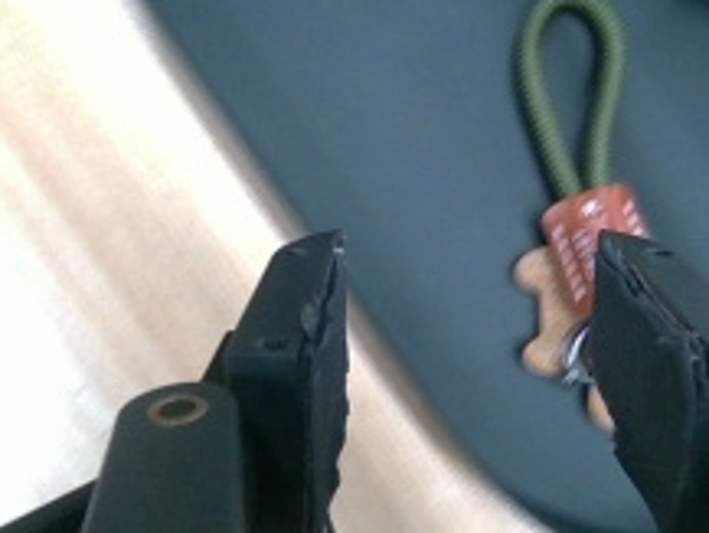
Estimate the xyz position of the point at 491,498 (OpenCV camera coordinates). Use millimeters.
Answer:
(40, 68, 206)

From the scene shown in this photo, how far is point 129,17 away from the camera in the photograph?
0.705ft

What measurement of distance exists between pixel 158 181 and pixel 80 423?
0.07 meters

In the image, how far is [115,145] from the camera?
0.21 meters

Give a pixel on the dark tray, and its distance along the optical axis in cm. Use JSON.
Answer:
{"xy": [374, 53], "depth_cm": 21.4}

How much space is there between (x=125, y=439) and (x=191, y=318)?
146 mm

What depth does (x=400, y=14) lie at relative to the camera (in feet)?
0.70

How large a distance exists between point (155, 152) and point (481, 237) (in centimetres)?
9.9

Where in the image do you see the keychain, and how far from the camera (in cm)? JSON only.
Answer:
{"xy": [570, 184], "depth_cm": 20.8}

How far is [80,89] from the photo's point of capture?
0.21 metres

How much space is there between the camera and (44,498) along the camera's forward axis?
20.8 centimetres

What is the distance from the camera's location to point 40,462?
20.9 centimetres

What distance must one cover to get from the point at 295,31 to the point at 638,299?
15.9 centimetres

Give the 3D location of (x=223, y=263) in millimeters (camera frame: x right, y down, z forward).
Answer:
(-38, -1, 211)

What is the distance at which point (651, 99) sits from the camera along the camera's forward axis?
0.692 ft

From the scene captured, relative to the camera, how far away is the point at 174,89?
0.21m
